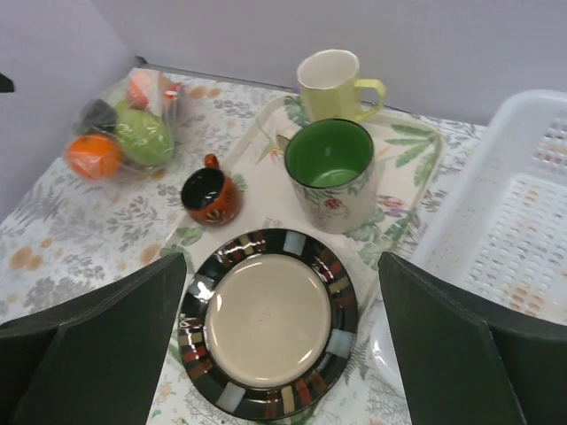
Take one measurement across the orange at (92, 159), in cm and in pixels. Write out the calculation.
True size ≈ 7.1 cm
Opposite edges: (92, 135), (92, 179)
Size in the image = 179 - 135 = 44 px
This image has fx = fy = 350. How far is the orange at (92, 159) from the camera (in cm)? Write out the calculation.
Distance from the camera = focal length * true size / size in the image = 350 * 7.1 / 44 = 56.5 cm
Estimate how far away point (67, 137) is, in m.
0.775
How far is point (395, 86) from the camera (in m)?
0.534
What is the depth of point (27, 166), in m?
0.725
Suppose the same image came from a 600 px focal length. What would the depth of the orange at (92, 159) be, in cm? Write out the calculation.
Distance from the camera = focal length * true size / size in the image = 600 * 7.1 / 44 = 96.8 cm
